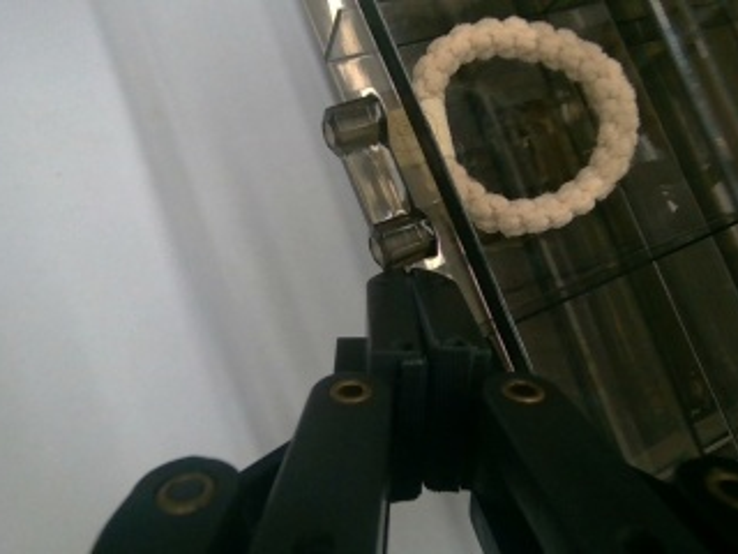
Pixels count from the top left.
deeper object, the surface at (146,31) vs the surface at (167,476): The surface at (146,31)
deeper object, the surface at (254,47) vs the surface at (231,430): The surface at (254,47)
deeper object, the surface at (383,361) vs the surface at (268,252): The surface at (268,252)
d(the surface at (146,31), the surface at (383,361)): 169 mm
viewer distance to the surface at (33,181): 162 mm
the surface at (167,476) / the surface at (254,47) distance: 176 mm
